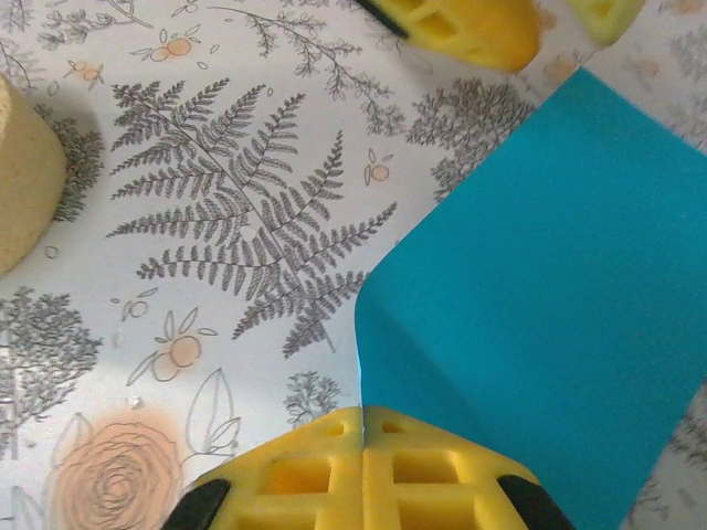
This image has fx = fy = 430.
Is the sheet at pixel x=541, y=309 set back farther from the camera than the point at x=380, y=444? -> yes
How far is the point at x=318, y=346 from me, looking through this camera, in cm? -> 14.6 centimeters
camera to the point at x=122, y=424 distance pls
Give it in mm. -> 136 millimeters
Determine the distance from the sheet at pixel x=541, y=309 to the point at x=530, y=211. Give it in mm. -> 37 millimeters
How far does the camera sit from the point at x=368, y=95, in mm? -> 197 millimeters
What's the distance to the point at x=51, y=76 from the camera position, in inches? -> 8.1 inches
